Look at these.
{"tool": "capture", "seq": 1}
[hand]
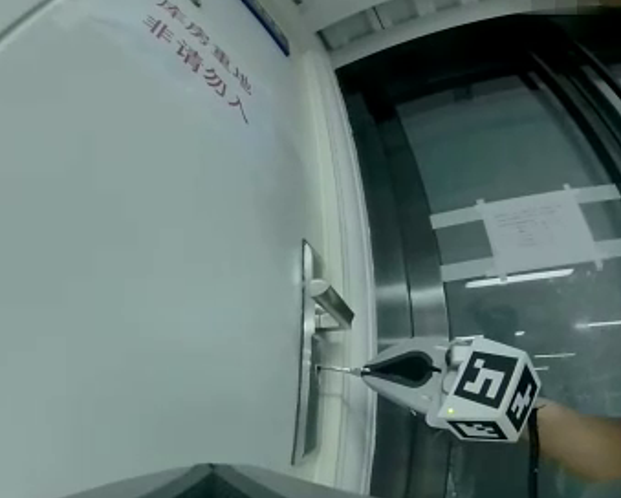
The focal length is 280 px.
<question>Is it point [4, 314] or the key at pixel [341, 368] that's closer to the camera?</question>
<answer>point [4, 314]</answer>
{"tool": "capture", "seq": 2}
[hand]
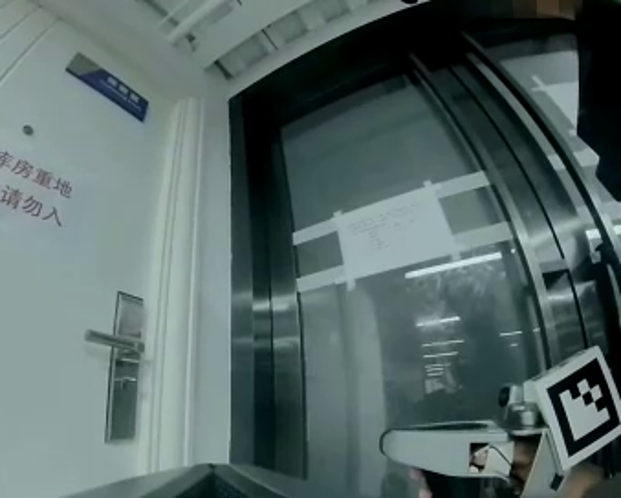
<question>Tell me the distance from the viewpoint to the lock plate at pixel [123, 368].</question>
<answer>44 centimeters</answer>
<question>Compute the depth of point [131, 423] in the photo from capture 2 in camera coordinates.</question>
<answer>41 centimeters</answer>
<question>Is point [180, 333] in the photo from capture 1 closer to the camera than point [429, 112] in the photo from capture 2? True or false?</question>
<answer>true</answer>
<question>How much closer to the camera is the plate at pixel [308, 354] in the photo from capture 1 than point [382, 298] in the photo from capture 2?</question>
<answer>46 centimeters</answer>
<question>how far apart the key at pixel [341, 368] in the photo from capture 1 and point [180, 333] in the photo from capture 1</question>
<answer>29 centimeters</answer>
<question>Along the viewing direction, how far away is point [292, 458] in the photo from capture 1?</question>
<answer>30 centimeters</answer>
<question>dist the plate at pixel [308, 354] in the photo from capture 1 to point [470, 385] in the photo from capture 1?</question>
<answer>20 centimeters</answer>
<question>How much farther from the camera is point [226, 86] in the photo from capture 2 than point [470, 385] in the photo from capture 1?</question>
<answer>124 centimeters</answer>
